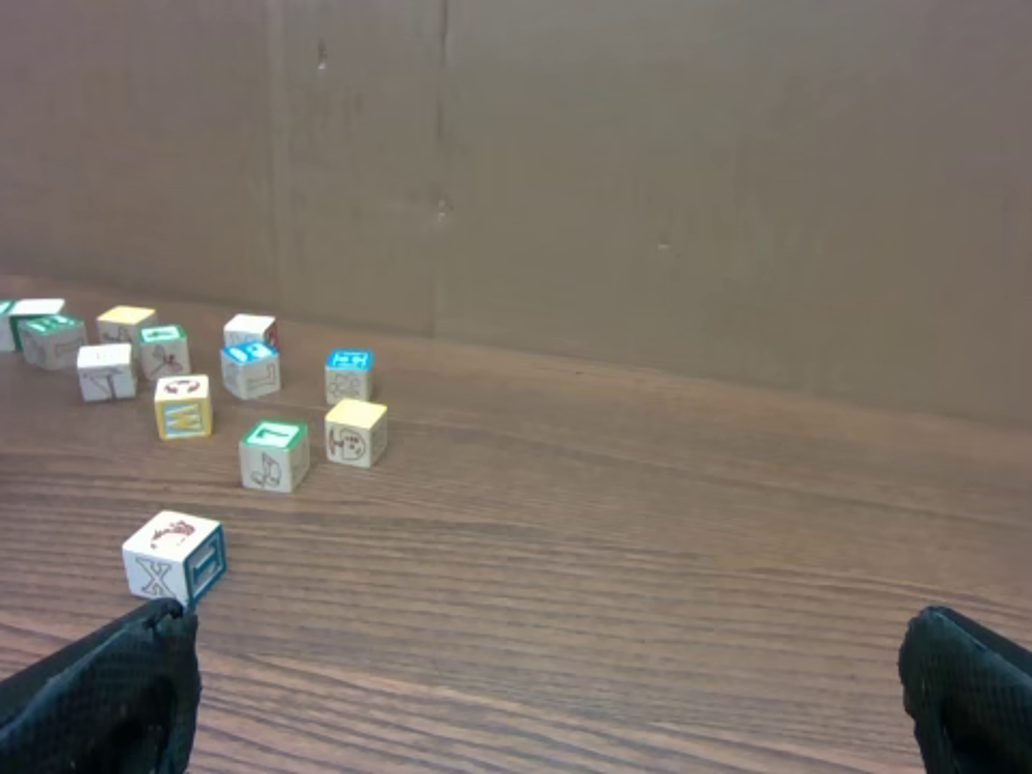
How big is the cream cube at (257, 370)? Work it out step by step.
Real size ~ 3.9 cm
Opposite edges: (222, 372), (278, 369)
Apparent size = sqrt((278 - 222)**2 + (372 - 369)**2) = 56 px
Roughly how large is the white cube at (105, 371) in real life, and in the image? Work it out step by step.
Real size ~ 3.7 cm
Opposite edges: (102, 344), (108, 397)
Apparent size = sqrt((108 - 102)**2 + (397 - 344)**2) = 53 px
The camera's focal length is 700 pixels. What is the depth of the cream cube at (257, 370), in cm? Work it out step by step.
Depth = focal length * real size / apparent size = 700 * 3.9 / 56 = 48.8 cm
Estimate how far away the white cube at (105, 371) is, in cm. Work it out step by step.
Depth = focal length * real size / apparent size = 700 * 3.7 / 53 = 48.9 cm
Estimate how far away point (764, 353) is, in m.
0.627
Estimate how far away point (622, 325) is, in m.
0.628
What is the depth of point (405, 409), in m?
0.519
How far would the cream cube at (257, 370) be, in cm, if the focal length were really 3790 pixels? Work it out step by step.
Depth = focal length * real size / apparent size = 3790 * 3.9 / 56 = 263.9 cm
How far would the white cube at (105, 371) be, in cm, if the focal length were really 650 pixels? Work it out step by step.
Depth = focal length * real size / apparent size = 650 * 3.7 / 53 = 45.4 cm
